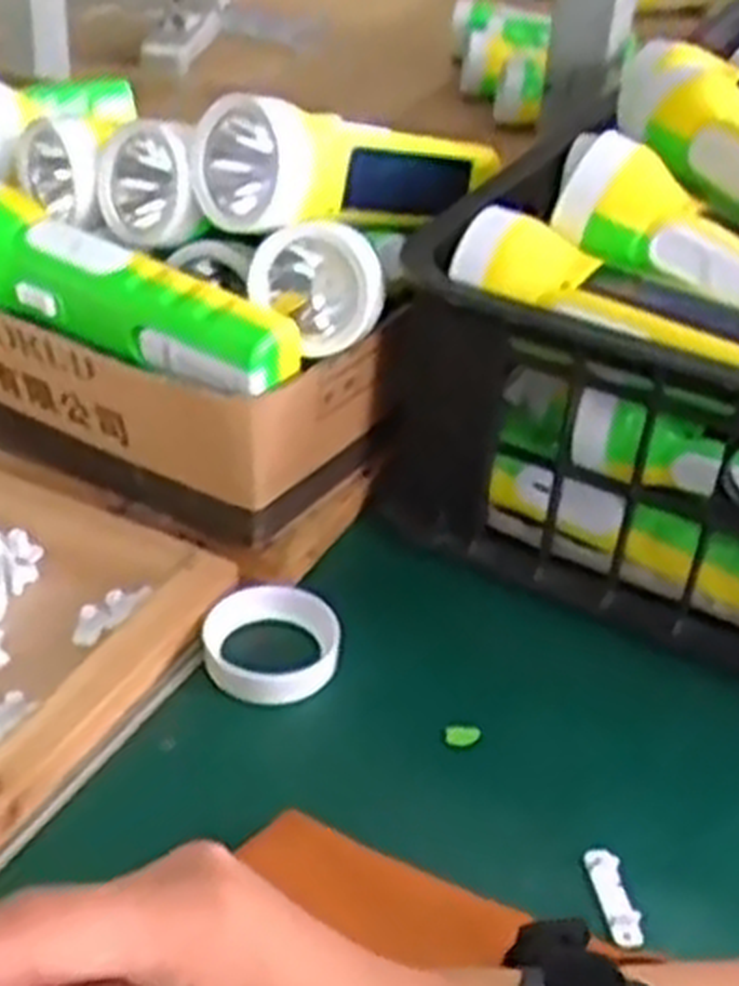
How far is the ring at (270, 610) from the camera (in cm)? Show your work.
Edge pixels: (201, 643), (341, 643)
Real span ≈ 5.6 cm
Span in pixels = 341 − 201 = 140 px
Focal length ≈ 1220 px
Depth = focal length × real span / span in pixels = 1220 × 5.6 / 140 = 48.8 cm
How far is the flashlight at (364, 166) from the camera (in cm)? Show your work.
Edge pixels: (194, 130), (489, 178)
Real span ≈ 13.2 cm
Span in pixels = √((489 − 194)² + (178 − 130)²) = 299 px
Depth = focal length × real span / span in pixels = 1220 × 13.2 / 299 = 53.9 cm
